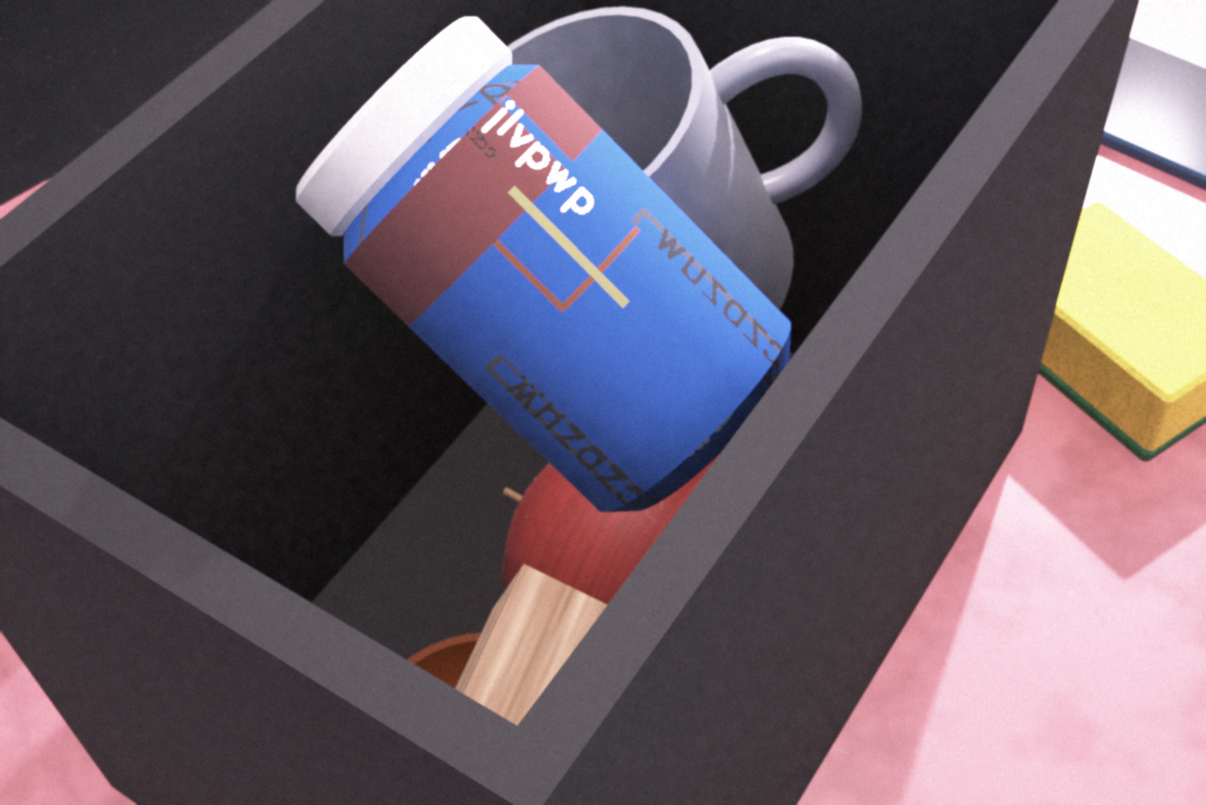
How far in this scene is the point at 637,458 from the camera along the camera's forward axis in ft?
1.12

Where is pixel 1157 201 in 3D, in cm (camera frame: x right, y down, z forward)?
(24.5, -8.9, 65.9)

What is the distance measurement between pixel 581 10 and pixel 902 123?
126mm

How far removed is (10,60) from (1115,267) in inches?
73.01

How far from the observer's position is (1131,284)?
0.58 m

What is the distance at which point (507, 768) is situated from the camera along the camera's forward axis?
26.7cm

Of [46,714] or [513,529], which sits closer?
[513,529]

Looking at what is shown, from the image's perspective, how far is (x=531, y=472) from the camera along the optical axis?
57.8 cm

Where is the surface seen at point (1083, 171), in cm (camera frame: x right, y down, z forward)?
(14.9, -7.2, 46.1)

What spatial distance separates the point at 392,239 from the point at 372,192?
1.1 centimetres

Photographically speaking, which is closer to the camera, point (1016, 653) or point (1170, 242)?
point (1016, 653)

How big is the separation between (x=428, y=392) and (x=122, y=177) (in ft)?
0.64

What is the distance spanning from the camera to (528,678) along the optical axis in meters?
0.36

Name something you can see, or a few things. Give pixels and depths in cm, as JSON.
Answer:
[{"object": "jar", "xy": [547, 270], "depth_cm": 33.0}]

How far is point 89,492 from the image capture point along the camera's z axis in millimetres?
311

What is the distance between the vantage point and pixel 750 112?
1.733 ft

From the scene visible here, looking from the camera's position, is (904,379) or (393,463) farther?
(393,463)

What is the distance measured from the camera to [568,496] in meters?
0.42
